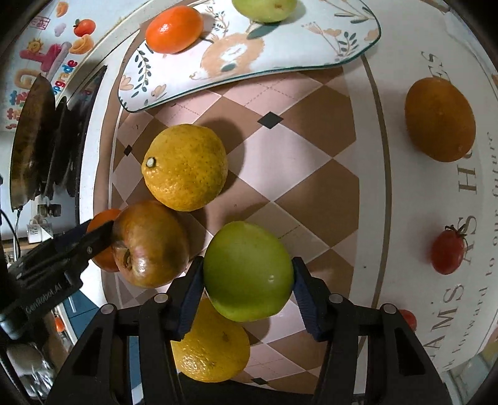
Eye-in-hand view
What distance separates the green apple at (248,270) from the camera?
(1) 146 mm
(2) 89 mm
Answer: 2
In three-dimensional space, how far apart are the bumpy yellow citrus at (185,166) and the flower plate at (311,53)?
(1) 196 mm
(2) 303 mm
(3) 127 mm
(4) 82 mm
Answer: 3
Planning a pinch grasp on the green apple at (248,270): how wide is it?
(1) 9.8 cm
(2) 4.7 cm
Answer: 2
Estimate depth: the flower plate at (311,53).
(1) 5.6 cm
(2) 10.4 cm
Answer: 2
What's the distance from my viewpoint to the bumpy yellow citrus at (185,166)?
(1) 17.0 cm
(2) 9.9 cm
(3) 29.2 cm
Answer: 2
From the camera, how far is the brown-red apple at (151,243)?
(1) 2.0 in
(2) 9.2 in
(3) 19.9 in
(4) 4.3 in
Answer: 4
